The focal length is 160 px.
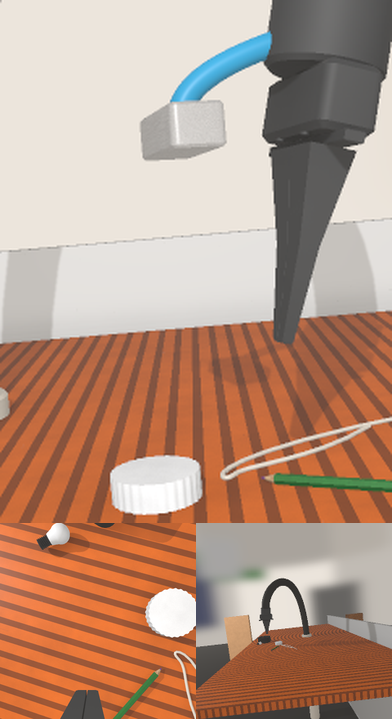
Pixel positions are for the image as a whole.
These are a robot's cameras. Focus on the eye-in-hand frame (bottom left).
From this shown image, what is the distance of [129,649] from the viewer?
0.206 metres

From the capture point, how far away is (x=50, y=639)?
21.3 centimetres

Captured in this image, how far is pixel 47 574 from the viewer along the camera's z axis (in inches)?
8.49

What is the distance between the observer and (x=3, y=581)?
0.721 feet

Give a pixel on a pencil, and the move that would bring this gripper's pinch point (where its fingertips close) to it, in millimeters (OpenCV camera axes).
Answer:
(137, 694), offset (55, 43, 94)

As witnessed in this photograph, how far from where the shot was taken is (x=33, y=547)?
0.715 feet

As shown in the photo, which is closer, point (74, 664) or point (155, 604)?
point (155, 604)

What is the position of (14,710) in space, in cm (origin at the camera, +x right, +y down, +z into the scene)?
(-10.8, 11.7, 21.4)

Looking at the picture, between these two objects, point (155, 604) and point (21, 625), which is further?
point (21, 625)

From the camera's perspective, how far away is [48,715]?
0.211 m

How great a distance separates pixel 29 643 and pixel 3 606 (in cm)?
6.1

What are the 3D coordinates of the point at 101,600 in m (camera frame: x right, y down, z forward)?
(0.004, -0.027, 0.210)

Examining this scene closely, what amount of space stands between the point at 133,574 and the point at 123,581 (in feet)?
0.052

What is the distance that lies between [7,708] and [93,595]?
187mm

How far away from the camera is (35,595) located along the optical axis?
216 millimetres

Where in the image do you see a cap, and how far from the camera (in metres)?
[172,613], 0.186 metres

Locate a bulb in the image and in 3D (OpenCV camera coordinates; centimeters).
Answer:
(54, 536), at (-5.1, -10.1, 19.5)

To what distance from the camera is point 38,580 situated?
0.216 meters

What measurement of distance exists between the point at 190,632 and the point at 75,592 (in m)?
0.153
